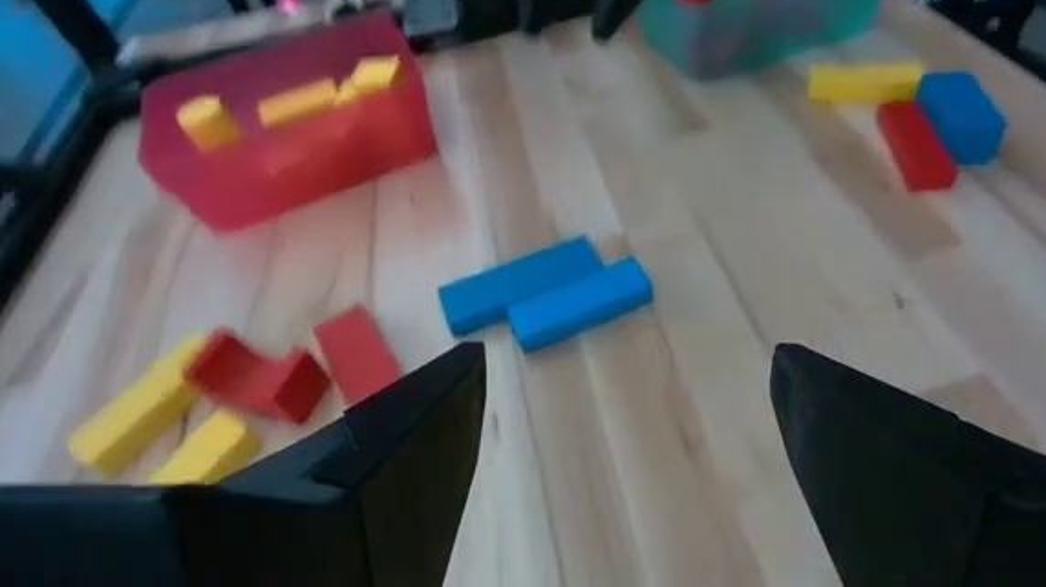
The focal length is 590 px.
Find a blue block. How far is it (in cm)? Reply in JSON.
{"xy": [589, 302], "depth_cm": 31.1}
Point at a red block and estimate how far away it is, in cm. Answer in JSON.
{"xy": [922, 158], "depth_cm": 35.3}
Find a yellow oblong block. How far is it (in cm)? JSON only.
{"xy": [105, 443], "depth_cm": 28.7}
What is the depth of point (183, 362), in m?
0.314
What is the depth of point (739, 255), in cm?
34.0
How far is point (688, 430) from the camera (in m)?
0.272
